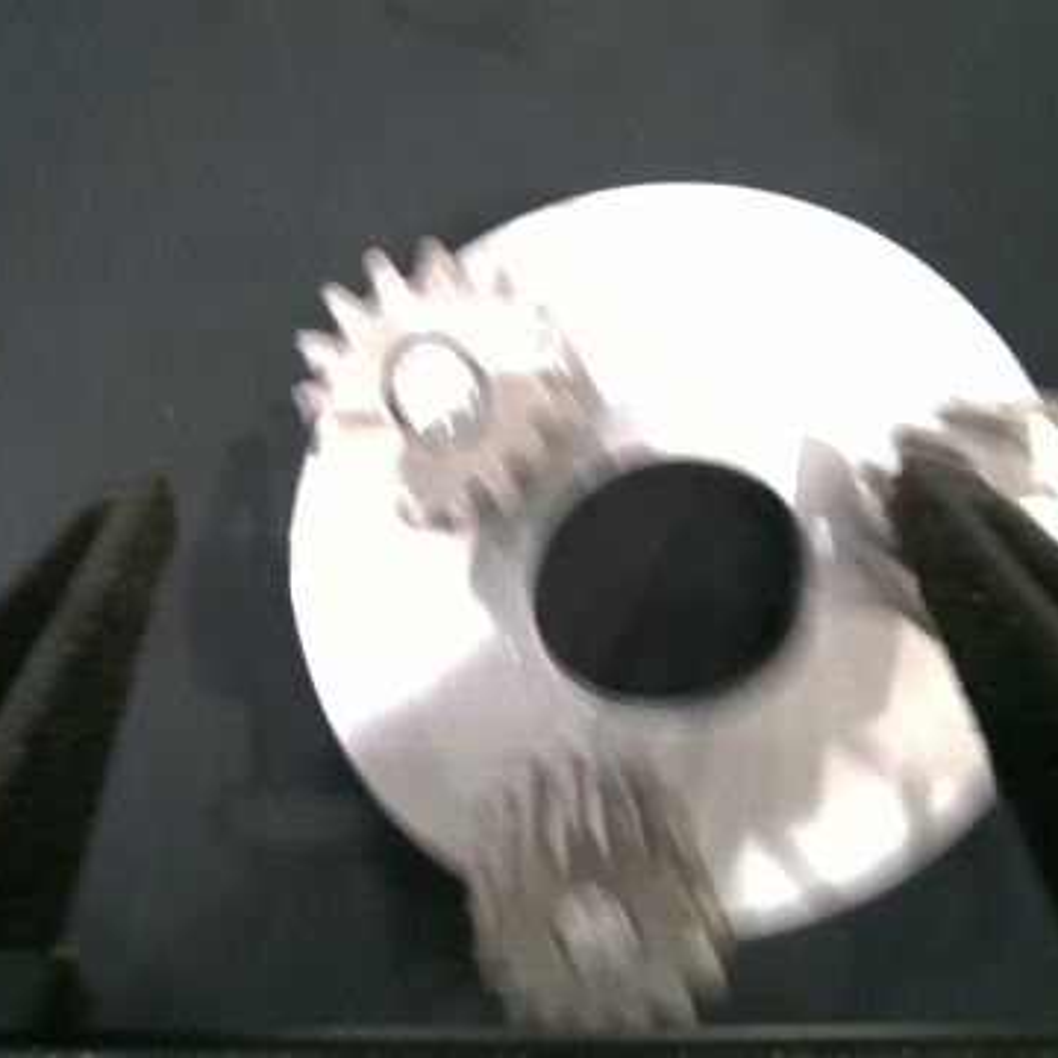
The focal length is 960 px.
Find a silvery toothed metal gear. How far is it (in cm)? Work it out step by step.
Position in the image: (448, 380)
Edge pixels: (381, 446), (513, 288)
Span in the image = √((513 − 381)² + (446 − 288)²) = 206 px
Real span ≈ 3.4 cm
Depth = focal length × real span / span in the image = 960 × 3.4 / 206 = 15.8 cm
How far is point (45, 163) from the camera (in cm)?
17.4
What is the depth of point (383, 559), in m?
0.173
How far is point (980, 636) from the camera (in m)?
0.105
